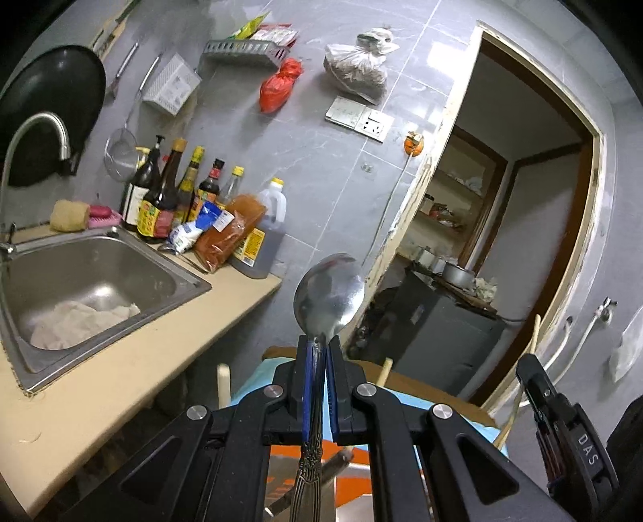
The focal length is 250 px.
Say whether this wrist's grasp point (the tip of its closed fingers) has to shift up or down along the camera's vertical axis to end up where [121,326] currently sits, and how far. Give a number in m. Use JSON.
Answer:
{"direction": "down", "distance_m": 0.030}

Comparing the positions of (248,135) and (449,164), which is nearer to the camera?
(248,135)

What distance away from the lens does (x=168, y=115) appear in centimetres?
50.8

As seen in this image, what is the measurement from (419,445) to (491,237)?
2007 millimetres

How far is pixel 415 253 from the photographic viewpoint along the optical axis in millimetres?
1858

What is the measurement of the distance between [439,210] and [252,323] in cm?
174.8

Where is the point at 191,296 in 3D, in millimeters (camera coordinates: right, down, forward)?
(-235, 31, 416)

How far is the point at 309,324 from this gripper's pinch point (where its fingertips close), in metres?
0.016

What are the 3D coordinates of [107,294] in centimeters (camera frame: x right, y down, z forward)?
(-52.4, 3.6, 44.9)

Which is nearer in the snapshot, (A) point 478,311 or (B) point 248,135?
(B) point 248,135

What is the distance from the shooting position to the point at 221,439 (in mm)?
62

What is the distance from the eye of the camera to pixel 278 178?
64.3cm

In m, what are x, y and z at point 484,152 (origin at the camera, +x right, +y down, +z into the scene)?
(1.382, -1.055, 1.502)

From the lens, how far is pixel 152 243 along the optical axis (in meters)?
0.517

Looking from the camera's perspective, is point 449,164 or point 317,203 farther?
point 449,164

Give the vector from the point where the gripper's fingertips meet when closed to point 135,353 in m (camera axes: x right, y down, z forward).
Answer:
(-0.232, 0.059, 0.112)

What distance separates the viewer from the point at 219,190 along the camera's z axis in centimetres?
65.2

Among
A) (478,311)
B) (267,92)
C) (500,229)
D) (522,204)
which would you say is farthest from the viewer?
(500,229)

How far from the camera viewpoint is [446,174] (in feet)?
5.502

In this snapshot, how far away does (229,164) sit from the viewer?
65.0 cm

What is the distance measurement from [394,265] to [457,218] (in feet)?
2.276

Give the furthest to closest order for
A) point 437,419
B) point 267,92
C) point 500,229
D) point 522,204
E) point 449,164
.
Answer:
point 449,164 > point 500,229 > point 522,204 > point 267,92 > point 437,419

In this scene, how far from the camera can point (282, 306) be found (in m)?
0.728

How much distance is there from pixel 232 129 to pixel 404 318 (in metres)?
1.175

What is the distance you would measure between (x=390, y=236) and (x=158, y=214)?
1.974ft

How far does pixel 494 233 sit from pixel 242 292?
1845mm

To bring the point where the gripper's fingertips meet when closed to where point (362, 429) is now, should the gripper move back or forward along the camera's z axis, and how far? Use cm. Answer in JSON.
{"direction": "back", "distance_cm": 6.6}
